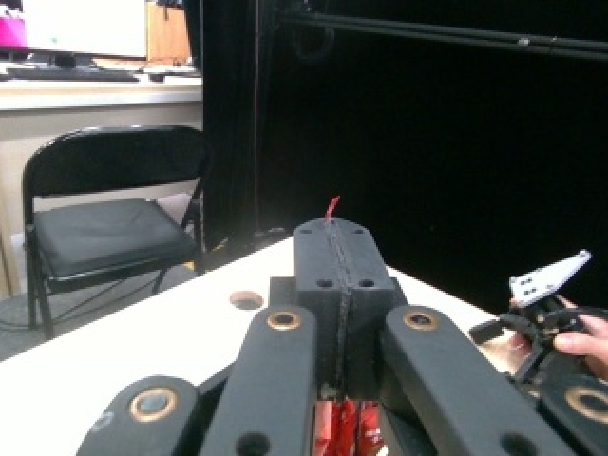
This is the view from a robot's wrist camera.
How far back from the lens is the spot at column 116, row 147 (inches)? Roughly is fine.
~34 in
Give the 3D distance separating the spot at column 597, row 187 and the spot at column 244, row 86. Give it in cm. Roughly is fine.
~113 cm
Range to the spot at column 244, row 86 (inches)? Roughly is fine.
~59 in
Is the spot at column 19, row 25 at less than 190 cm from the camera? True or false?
true
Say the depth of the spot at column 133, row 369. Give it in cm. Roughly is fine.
~42 cm
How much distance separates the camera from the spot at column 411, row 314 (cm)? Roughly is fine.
~8 cm
